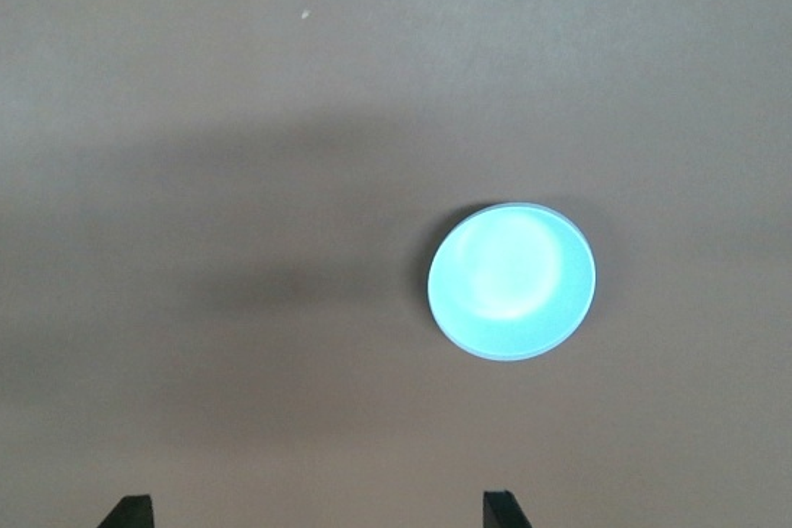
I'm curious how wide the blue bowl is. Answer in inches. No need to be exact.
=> The true width of the blue bowl is 5 inches.
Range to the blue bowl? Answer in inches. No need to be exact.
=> Looking through the camera, the blue bowl is about 17 inches away.
